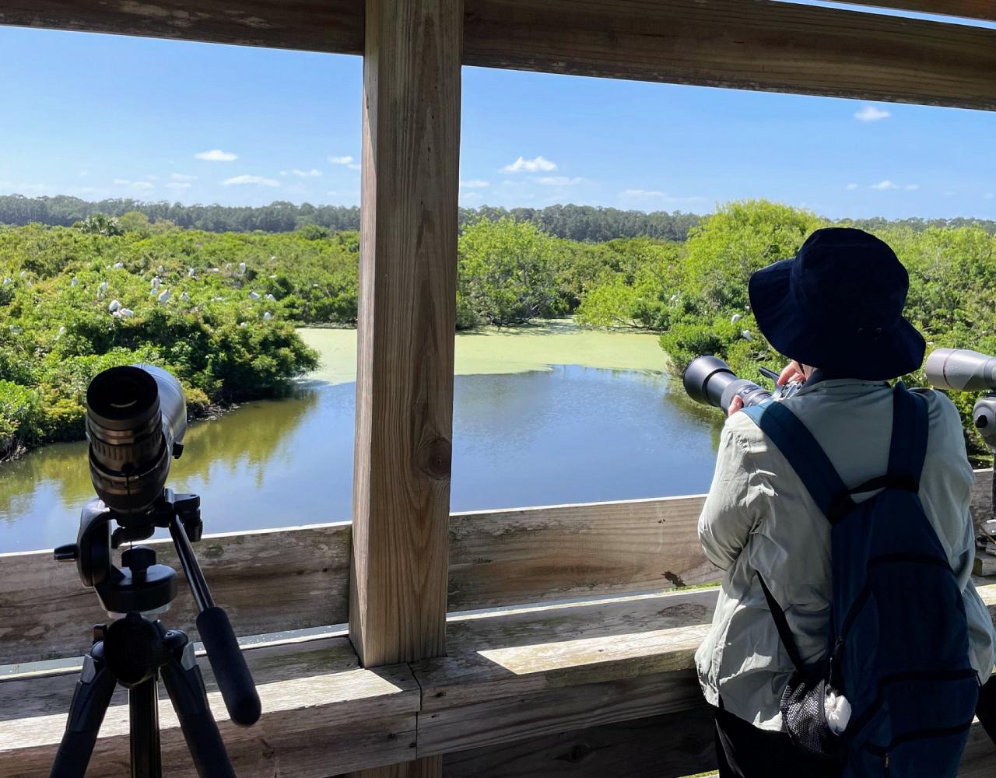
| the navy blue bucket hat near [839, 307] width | 1 ft |
